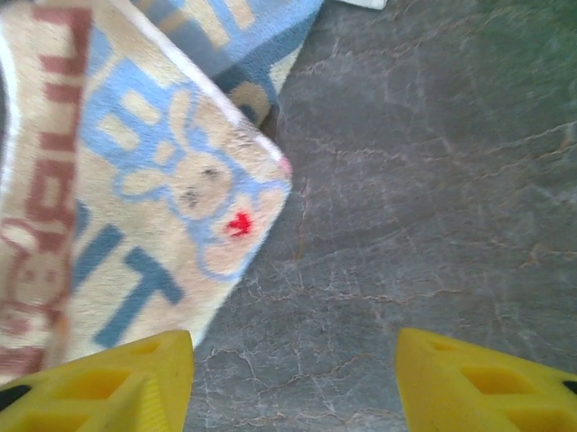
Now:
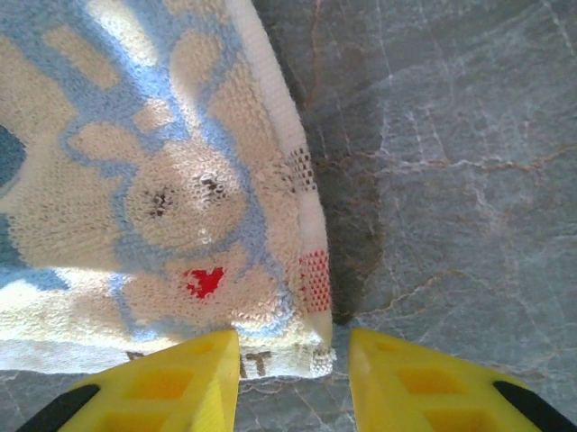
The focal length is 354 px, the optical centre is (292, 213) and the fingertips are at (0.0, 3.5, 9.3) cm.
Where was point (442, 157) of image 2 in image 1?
[359, 293]
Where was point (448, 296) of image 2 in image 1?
[362, 368]
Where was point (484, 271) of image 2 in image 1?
[380, 355]
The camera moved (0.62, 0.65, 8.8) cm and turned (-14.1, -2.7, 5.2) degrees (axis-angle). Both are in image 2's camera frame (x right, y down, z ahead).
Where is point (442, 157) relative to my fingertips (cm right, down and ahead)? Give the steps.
In image 1: (359, 293)
Lens distortion: small
With the camera's turn undone = (359, 293) rotated by (14.1, 2.7, -5.2) degrees = (378, 198)
Parallax in x = 378 - 442 = -64 px
Pixels from centre = 378 - 292 = 86 px
Depth = (focal length · move right - pixels from centre · move ahead) / parallax = (354 · 0.62 - 86 · 8.8) / (-64) = (219.48 - 756.8) / (-64) = -537.32 / (-64) = 8.4 cm
Right of the camera = (x - centre x) · depth / focal length = (442 - 292) · 8.4 / 354 = 3.6 cm
Down from the camera = (y - centre y) · depth / focal length = (157 - 213) · 8.4 / 354 = -1.3 cm
From the fingertips = (right, down, depth) - fingertips = (3.6, -1.3, 8.4) - (0.0, 3.5, 9.3) = (3.6, -4.8, -0.9) cm
Is that point where the fingertips would close? no
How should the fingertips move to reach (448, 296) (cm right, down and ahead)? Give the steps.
In image 1: (362, 368)
Lens distortion: small
With the camera's turn undone = (362, 368) rotated by (14.1, 2.7, -5.2) degrees = (383, 267)
Parallax in x = 383 - 448 = -65 px
Pixels from centre = 383 - 292 = 91 px
Depth = (focal length · move right - pixels from centre · move ahead) / parallax = (354 · 0.62 - 91 · 8.8) / (-65) = (219.48 - 800.8) / (-65) = -581.32 / (-65) = 8.9 cm
Right of the camera = (x - centre x) · depth / focal length = (448 - 292) · 8.9 / 354 = 3.9 cm
Down from the camera = (y - centre y) · depth / focal length = (296 - 213) · 8.9 / 354 = 2.1 cm
From the fingertips = (right, down, depth) - fingertips = (3.9, 2.1, 8.9) - (0.0, 3.5, 9.3) = (3.9, -1.4, -0.4) cm
Is that point where the fingertips would close? maybe
